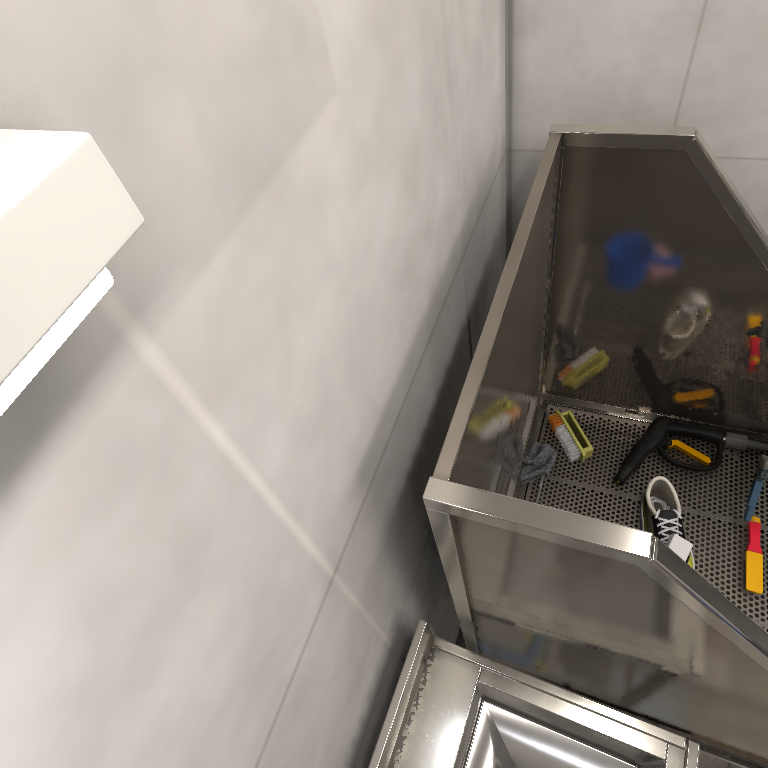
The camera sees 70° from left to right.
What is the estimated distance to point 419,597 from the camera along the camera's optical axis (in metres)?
1.184

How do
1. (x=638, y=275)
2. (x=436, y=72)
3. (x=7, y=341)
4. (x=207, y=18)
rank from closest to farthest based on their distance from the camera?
1. (x=7, y=341)
2. (x=207, y=18)
3. (x=436, y=72)
4. (x=638, y=275)

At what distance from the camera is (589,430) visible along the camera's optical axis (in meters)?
1.482

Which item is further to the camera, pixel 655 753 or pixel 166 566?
pixel 655 753

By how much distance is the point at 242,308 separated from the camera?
0.412 meters

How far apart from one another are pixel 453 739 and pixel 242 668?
655 millimetres

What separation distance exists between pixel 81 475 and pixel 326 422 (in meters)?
0.301

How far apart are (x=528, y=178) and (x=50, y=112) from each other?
109.8 cm

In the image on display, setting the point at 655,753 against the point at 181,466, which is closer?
the point at 181,466

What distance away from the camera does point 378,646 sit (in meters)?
0.947

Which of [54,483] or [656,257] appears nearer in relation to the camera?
[54,483]

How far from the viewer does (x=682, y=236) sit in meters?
1.008

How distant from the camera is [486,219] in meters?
1.110

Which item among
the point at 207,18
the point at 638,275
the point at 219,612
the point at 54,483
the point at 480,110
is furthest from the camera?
the point at 638,275

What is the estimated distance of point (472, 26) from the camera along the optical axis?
797 millimetres

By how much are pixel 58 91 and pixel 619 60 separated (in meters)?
0.989

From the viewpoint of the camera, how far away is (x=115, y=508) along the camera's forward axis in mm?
332

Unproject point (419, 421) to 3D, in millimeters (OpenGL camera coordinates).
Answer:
(60, -64, -925)

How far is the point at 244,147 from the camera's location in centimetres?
38.0

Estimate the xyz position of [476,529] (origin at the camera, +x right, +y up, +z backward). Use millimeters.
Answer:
(107, -168, -630)

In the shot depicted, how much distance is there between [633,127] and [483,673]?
1.010 metres

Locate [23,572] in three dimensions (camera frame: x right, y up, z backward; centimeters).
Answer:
(-18.6, -9.7, -28.2)

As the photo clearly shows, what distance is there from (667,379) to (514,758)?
2.996ft
